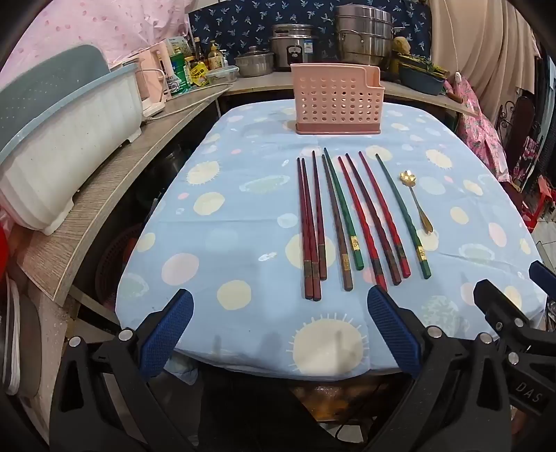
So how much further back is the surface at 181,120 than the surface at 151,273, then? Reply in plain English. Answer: The distance from the camera to the surface at 181,120 exceeds that to the surface at 151,273 by 183 mm.
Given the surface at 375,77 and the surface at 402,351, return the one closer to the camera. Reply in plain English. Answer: Checking the surface at 375,77 against the surface at 402,351, the one with less depth is the surface at 402,351.
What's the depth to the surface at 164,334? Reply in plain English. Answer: The camera is separated from the surface at 164,334 by 73 mm.
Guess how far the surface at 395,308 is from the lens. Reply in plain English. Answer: From the viewpoint of this photo, the surface at 395,308 is 81 mm away.
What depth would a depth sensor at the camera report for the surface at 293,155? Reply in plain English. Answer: The range from the camera to the surface at 293,155 is 361 mm.
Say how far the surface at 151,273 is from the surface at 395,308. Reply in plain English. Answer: The estimated distance from the surface at 395,308 to the surface at 151,273 is 260 mm.
